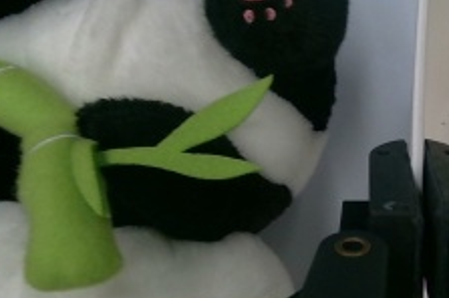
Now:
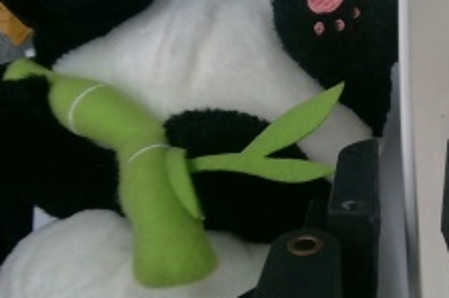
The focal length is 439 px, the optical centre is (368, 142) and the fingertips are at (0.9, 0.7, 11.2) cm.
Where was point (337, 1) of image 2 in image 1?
out of view
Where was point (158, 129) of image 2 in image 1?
[68, 118]
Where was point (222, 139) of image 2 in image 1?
[138, 132]
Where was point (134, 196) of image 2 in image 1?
[32, 191]
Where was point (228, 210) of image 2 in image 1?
[144, 207]
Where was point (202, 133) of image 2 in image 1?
[116, 124]
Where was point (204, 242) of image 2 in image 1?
[109, 242]
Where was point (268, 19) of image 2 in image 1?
[199, 4]
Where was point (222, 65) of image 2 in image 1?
[148, 51]
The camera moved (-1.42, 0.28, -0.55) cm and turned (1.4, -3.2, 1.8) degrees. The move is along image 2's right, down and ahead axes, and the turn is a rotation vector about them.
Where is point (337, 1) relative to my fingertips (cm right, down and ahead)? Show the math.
Same point in image 1: out of view, so can't triangulate
Estimated depth ≈ 14.0 cm
Right of the camera = (x − centre x) × depth / focal length = (337 − 368) × 14.0 / 439 = -1.0 cm
Down from the camera = (y − centre y) × depth / focal length = (1 − 142) × 14.0 / 439 = -4.5 cm
Offset = (right, down, depth) − fingertips = (-1.0, -4.5, 14.0) − (0.9, 0.7, 11.2) = (-1.9, -5.2, 2.8) cm
Would closing now pinch that exact spot? no
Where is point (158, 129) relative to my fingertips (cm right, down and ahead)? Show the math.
Same point in image 1: (68, 118)
Lens distortion: small
Corrected for the turn = (68, 118) rotated by (-1.4, 3.2, -1.8) degrees = (102, 138)
Parallax in x = 102 − 158 = -56 px
Pixels from centre = 102 − 368 = -266 px
Depth = (focal length × move right − pixels from centre × move ahead) / parallax = (439 × (-1.42) − (-266) × (-0.55)) / (-56) = (-623.38 − 146.3) / (-56) = -769.68 / (-56) = 13.7 cm
Right of the camera = (x − centre x) × depth / focal length = (158 − 368) × 13.7 / 439 = -6.6 cm
Down from the camera = (y − centre y) × depth / focal length = (129 − 142) × 13.7 / 439 = -0.4 cm
Offset = (right, down, depth) − fingertips = (-6.6, -0.4, 13.7) − (0.9, 0.7, 11.2) = (-7.5, -1.1, 2.5) cm
Would closing now pinch that exact spot? no
